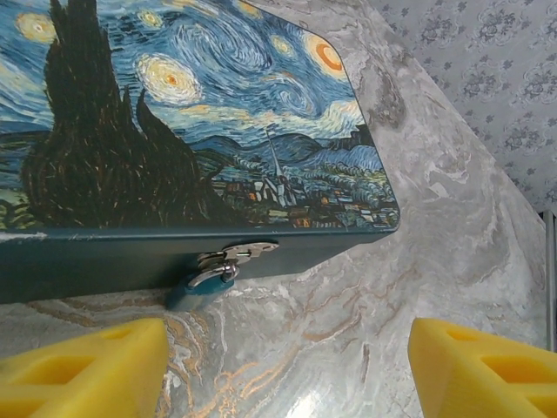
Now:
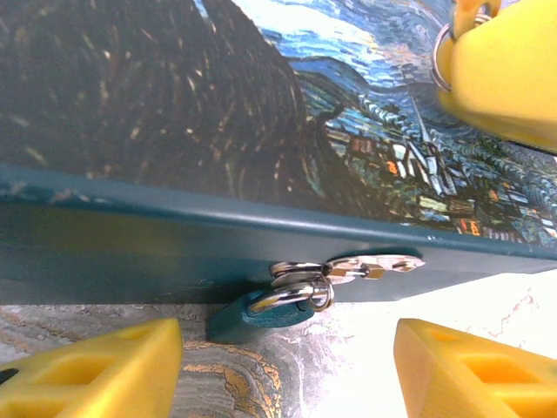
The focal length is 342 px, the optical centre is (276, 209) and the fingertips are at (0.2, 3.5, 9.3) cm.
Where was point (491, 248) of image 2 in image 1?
[316, 232]
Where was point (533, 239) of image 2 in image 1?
[350, 224]
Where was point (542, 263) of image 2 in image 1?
[362, 236]
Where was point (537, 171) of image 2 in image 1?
[366, 178]
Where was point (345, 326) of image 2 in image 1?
[257, 291]
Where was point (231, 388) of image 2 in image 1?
[172, 331]
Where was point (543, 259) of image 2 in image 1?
[358, 234]
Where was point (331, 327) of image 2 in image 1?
[246, 292]
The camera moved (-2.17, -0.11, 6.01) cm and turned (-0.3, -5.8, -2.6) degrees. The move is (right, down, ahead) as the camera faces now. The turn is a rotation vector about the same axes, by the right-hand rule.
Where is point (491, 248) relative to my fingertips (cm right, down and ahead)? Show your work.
Same point in image 1: (316, 232)
Lens distortion: small
Corrected for the turn = (316, 232) rotated by (0.3, 5.8, 2.6) degrees = (351, 233)
Parallax in x = 351 − 491 = -140 px
Pixels from centre = 351 − 276 = 75 px
Depth = (focal length × move right − pixels from centre × move ahead) ÷ parallax = (342 × (-2.17) − 75 × 6.01) ÷ (-140) = (-742.14 − 450.75) ÷ (-140) = -1192.89 ÷ (-140) = 8.5 cm
Right of the camera = (x − centre x) × depth ÷ focal length = (491 − 276) × 8.5 ÷ 342 = 5.3 cm
Down from the camera = (y − centre y) × depth ÷ focal length = (248 − 209) × 8.5 ÷ 342 = 1.0 cm
From the fingertips = (right, down, depth) − fingertips = (5.3, 1.0, 8.5) − (0.2, 3.5, 9.3) = (5.1, -2.5, -0.8) cm
Between the fingers? no
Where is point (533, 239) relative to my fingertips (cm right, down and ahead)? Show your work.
Same point in image 1: (350, 224)
Lens distortion: small
Corrected for the turn = (350, 224) rotated by (0.3, 5.8, 2.6) degrees = (386, 227)
Parallax in x = 386 − 533 = -147 px
Pixels from centre = 386 − 276 = 110 px
Depth = (focal length × move right − pixels from centre × move ahead) ÷ parallax = (342 × (-2.17) − 110 × 6.01) ÷ (-147) = (-742.14 − 661.1) ÷ (-147) = -1403.24 ÷ (-147) = 9.5 cm
Right of the camera = (x − centre x) × depth ÷ focal length = (533 − 276) × 9.5 ÷ 342 = 7.1 cm
Down from the camera = (y − centre y) × depth ÷ focal length = (239 − 209) × 9.5 ÷ 342 = 0.8 cm
From the fingertips = (right, down, depth) − fingertips = (7.1, 0.8, 9.5) − (0.2, 3.5, 9.3) = (6.9, -2.7, 0.2) cm
Between the fingers? no
